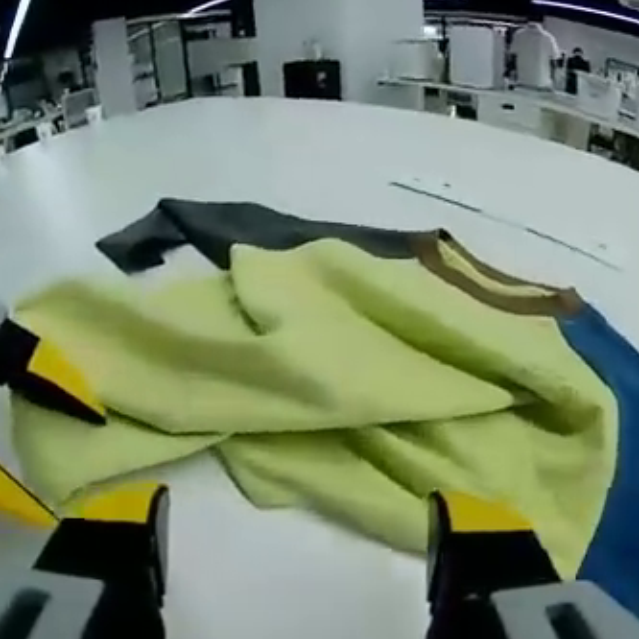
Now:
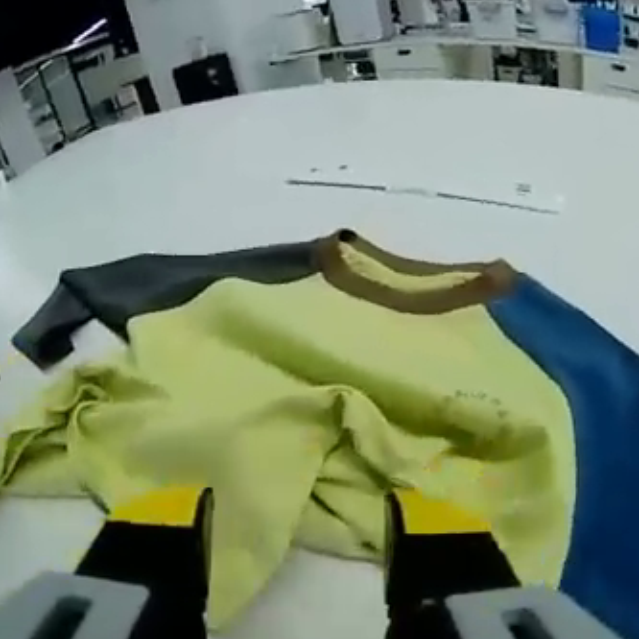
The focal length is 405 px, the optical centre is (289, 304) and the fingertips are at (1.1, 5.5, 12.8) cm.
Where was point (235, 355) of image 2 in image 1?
[329, 300]
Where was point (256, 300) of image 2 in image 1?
[354, 263]
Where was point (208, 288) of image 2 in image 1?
[310, 243]
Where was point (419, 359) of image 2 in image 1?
[497, 341]
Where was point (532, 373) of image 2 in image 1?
[590, 376]
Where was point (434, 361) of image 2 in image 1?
[510, 345]
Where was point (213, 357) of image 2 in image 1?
[309, 297]
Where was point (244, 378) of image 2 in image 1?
[337, 319]
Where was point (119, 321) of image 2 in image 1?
[219, 248]
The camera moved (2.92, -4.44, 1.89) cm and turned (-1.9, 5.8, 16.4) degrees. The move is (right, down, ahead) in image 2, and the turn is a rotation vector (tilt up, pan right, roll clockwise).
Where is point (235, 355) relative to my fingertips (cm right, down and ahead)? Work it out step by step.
In image 1: (329, 300)
Lens distortion: small
Corrected for the turn = (329, 300) rotated by (1.9, -5.8, -16.4) degrees = (284, 281)
Parallax in y = 281 - 355 = -74 px
Pixels from centre = 281 - 304 = -23 px
Depth = (focal length * move down - pixels from centre * move ahead) / parallax = (405 * (-4.44) - (-23) * 1.89) / (-74) = (-1798.2 - (-43.47)) / (-74) = -1754.73 / (-74) = 23.7 cm
Right of the camera = (x - centre x) * depth / focal length = (235 - 289) * 23.7 / 405 = -3.2 cm
Down from the camera = (y - centre y) * depth / focal length = (355 - 304) * 23.7 / 405 = 3.0 cm
Offset = (right, down, depth) - fingertips = (-3.2, 3.0, 23.7) - (1.1, 5.5, 12.8) = (-4.3, -2.5, 10.9) cm
Between the fingers? no
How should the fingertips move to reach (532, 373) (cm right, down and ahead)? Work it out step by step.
In image 1: (590, 376)
Lens distortion: too large to triangulate
Estimated depth ≈ 16.7 cm
Right of the camera ≈ 11.6 cm
Down from the camera ≈ 3.3 cm
Offset = (right, down, depth) - fingertips = (11.6, 3.3, 16.7) - (1.1, 5.5, 12.8) = (10.5, -2.2, 3.9) cm
Between the fingers? no
